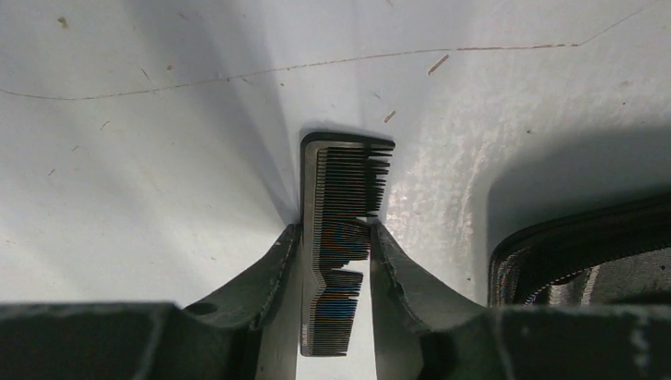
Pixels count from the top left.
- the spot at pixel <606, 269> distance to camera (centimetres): 14
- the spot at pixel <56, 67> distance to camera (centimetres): 10
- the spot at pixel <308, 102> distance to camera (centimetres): 11
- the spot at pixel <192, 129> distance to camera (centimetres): 12
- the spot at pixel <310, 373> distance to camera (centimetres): 30
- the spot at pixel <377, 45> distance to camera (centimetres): 9
